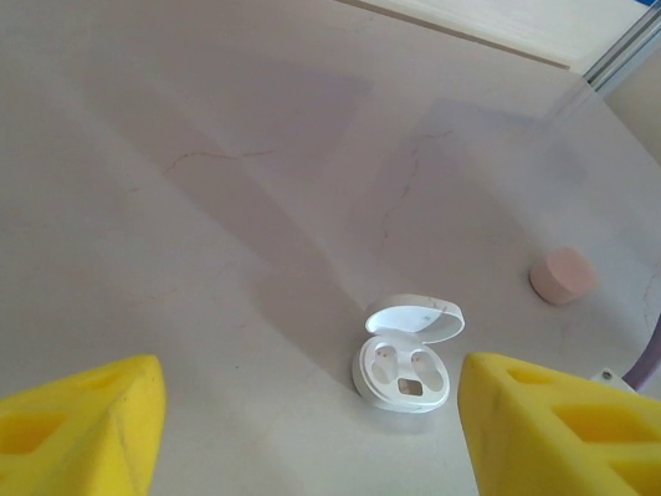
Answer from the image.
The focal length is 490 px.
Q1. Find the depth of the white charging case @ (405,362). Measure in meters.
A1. That's 0.281 m.

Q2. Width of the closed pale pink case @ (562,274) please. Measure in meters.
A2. 0.040 m wide.

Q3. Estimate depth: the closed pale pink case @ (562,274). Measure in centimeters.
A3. It's roughly 38.9 cm from the lens.

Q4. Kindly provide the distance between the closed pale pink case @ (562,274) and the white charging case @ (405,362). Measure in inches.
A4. Just about 7.4 in.

